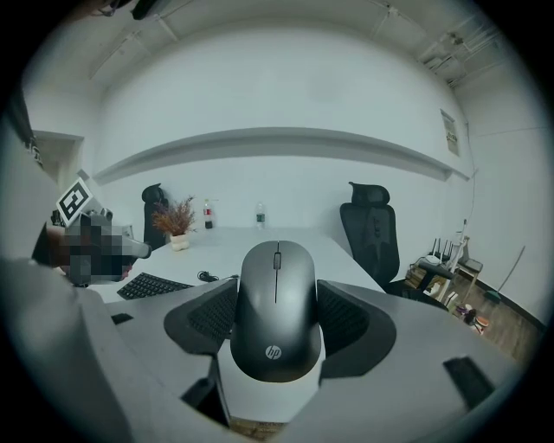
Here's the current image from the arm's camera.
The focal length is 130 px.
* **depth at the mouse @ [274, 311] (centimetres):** 8
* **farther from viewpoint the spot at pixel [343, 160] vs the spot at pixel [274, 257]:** spot at pixel [343, 160]
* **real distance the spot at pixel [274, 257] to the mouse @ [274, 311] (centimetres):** 4
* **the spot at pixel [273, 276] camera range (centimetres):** 9
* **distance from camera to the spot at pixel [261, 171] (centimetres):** 96
